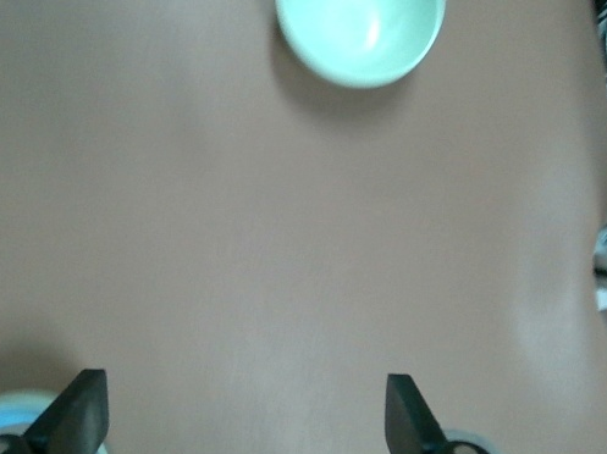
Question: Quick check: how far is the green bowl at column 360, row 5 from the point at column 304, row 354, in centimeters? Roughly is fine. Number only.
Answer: 31

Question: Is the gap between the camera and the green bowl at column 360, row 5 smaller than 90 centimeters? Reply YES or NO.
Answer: YES.

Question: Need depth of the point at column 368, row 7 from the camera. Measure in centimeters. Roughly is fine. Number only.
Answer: 41

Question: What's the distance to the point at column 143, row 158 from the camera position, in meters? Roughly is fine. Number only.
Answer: 0.38

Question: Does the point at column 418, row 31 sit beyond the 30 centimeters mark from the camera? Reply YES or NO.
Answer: YES.

